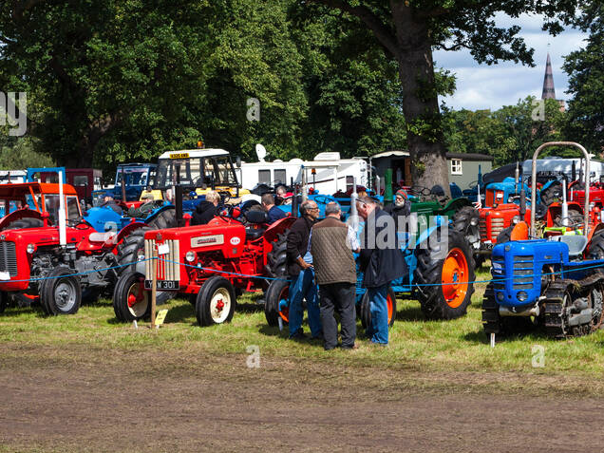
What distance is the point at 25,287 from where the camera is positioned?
18130mm

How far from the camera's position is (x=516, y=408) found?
1049cm

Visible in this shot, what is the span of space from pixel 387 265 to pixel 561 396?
387 cm

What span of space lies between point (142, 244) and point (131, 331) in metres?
2.00

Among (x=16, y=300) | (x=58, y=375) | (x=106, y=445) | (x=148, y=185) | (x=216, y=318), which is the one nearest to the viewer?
(x=106, y=445)

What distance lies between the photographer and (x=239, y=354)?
14.2 m

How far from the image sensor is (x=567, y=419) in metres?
9.91

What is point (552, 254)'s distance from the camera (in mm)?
13737

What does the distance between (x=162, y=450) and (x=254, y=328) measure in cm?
660

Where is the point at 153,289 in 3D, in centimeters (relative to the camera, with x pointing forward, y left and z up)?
(1632, 209, -89)

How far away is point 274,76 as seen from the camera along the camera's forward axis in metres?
58.2

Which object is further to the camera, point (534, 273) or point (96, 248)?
point (96, 248)

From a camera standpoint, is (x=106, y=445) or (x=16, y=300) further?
(x=16, y=300)

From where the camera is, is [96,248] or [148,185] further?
[148,185]

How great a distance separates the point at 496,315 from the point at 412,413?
3764mm

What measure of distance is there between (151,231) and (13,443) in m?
7.03

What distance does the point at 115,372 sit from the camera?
13.4 m

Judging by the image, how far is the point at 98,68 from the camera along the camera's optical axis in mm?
38592

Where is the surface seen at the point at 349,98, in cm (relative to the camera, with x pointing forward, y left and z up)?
(6295, -260, 703)

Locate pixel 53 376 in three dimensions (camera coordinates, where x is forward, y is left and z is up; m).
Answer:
(13.16, 2.81, -1.71)

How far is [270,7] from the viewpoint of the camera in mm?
64965

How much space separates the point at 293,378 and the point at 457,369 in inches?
72.2

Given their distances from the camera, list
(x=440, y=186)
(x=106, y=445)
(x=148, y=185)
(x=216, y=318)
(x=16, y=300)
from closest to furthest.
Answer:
(x=106, y=445) < (x=216, y=318) < (x=16, y=300) < (x=440, y=186) < (x=148, y=185)
